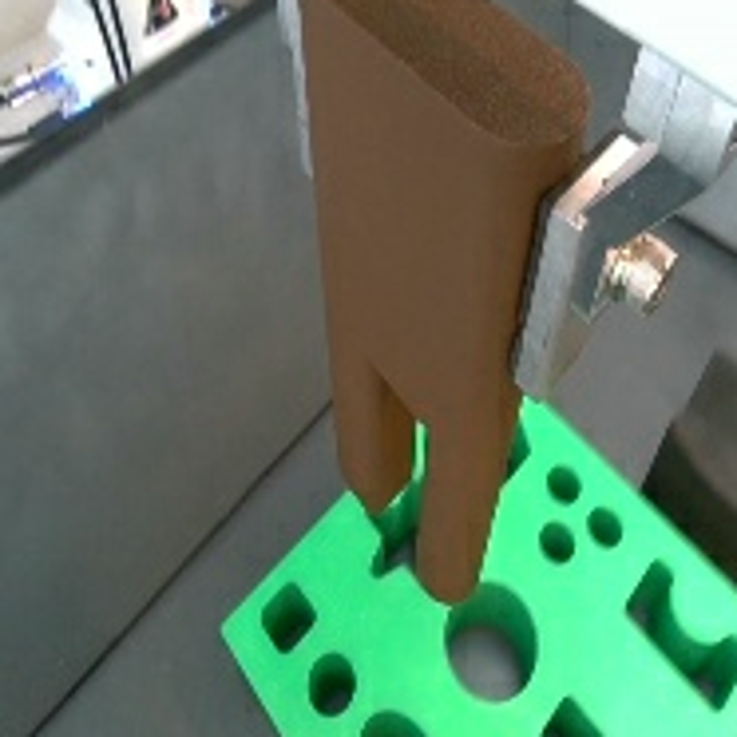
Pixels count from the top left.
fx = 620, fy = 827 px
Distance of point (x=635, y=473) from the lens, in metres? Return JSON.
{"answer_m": 0.451}
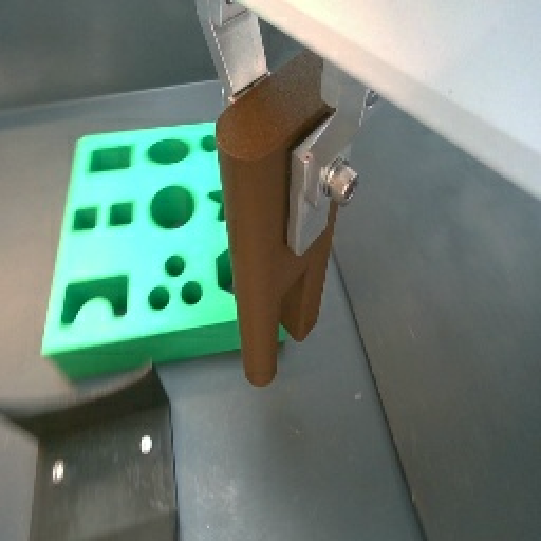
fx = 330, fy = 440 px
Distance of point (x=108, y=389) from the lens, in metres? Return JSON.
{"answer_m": 0.273}
